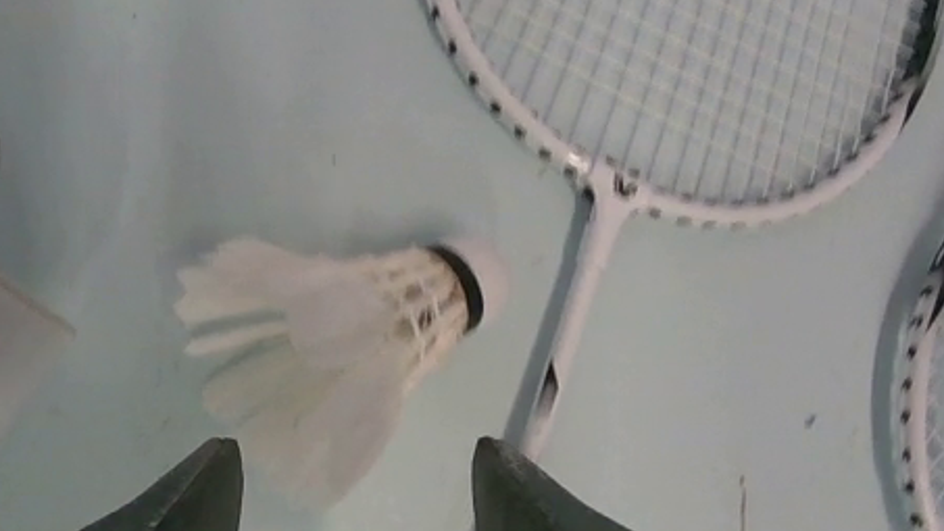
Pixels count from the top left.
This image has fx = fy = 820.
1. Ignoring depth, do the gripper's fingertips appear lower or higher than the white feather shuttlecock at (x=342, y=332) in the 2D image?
lower
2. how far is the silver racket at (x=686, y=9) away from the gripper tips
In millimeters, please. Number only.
200
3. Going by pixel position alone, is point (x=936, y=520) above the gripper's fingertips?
no
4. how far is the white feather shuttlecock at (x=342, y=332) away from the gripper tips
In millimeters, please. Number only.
50
